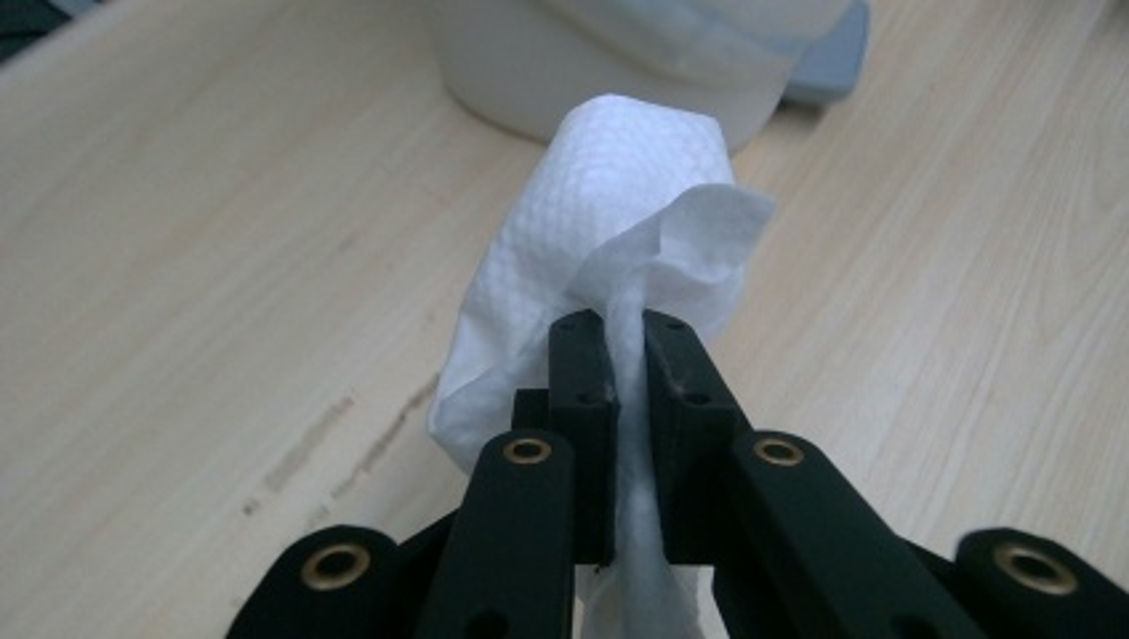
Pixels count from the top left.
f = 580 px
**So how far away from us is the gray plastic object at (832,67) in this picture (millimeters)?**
273 mm or so.

